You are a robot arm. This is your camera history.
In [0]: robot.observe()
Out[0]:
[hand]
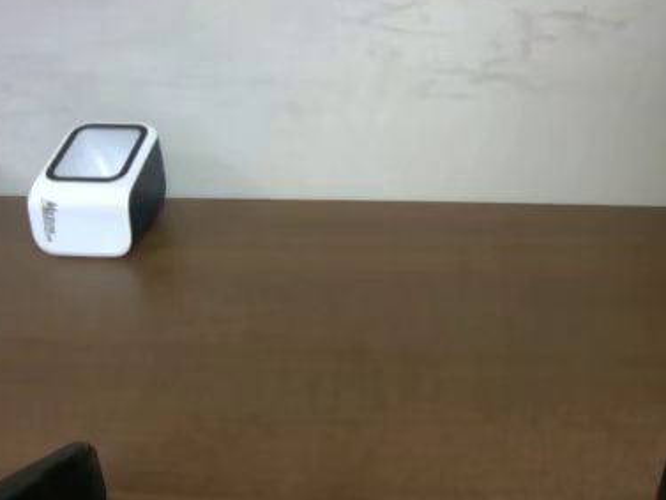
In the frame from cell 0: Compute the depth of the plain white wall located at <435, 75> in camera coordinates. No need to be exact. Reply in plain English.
Roughly 57 centimetres from the viewpoint.
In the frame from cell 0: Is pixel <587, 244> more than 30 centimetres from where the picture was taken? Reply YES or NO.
YES
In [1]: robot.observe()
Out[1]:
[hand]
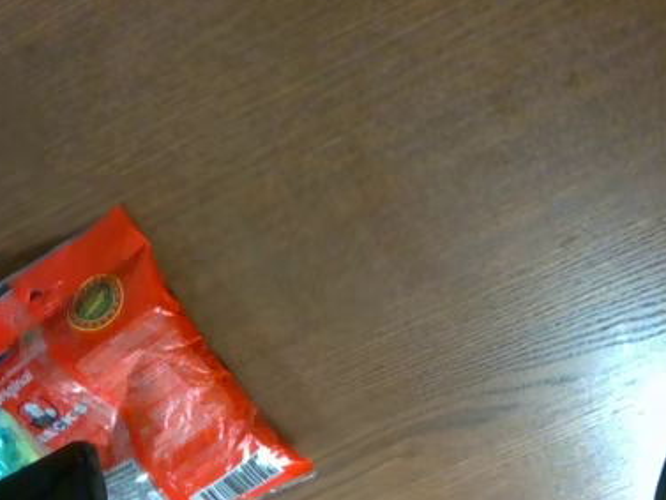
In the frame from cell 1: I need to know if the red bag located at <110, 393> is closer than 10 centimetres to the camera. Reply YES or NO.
NO
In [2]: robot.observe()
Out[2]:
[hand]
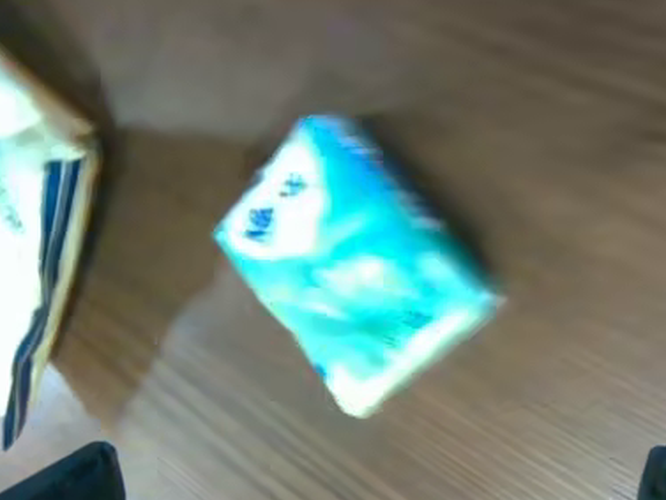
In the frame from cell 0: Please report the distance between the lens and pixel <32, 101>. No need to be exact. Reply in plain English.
Its depth is about 62 centimetres.
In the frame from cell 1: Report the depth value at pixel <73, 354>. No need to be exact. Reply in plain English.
Pixel <73, 354> sits about 27 centimetres away.
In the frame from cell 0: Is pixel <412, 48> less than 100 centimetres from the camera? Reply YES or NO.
YES
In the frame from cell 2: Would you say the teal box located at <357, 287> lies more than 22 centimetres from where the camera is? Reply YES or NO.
NO
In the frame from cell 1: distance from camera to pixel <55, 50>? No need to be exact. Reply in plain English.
It's roughly 28 centimetres from the lens.
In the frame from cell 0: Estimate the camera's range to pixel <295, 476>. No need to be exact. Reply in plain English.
It's 31 centimetres away.
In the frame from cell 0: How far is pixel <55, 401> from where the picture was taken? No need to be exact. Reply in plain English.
Looks like 36 centimetres.
